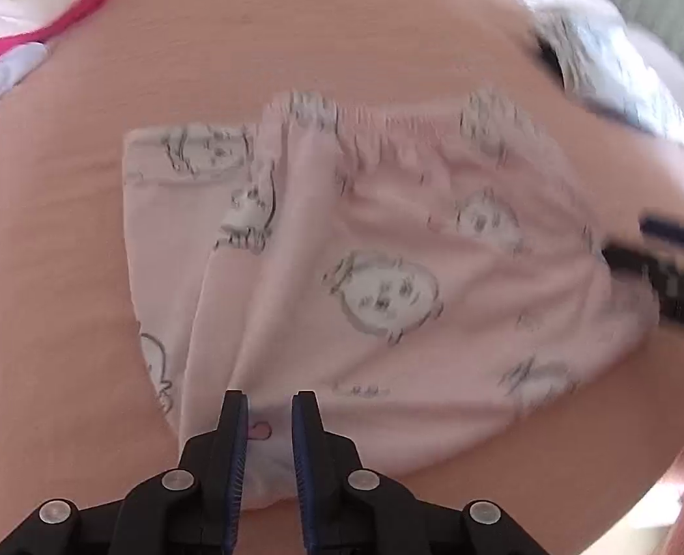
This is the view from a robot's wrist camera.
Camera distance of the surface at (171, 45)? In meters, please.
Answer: 0.247 m.
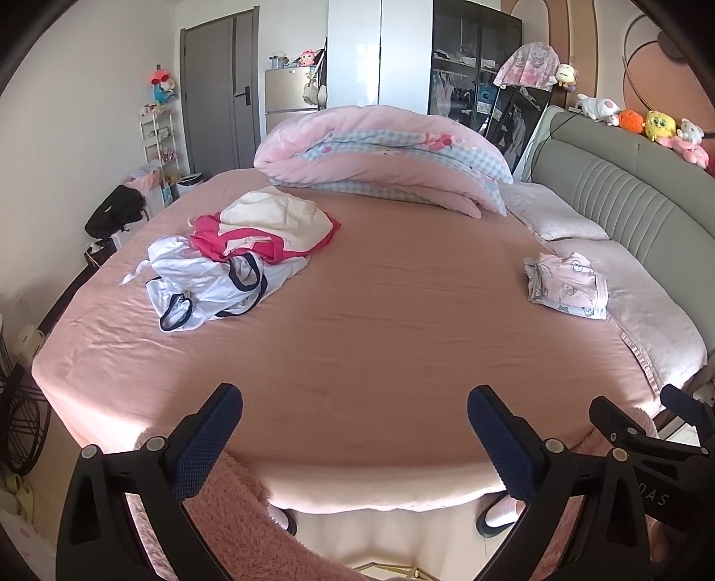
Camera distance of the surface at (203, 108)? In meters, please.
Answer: 1.708 m.
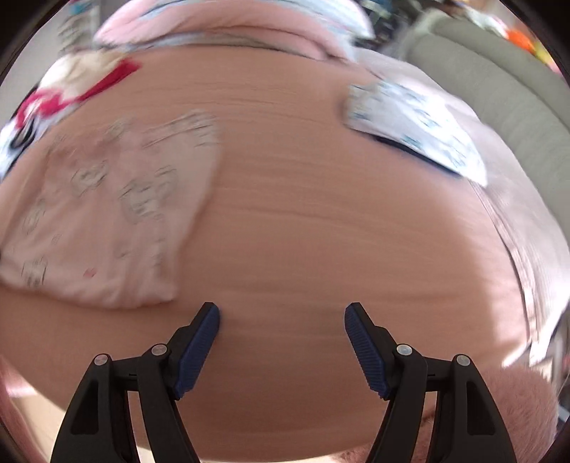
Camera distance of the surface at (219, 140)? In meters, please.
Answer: 0.213 m.
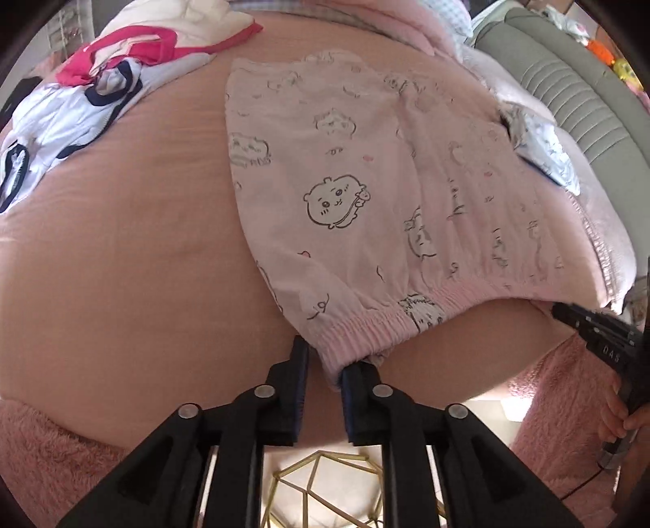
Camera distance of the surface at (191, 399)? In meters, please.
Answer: 0.105 m.
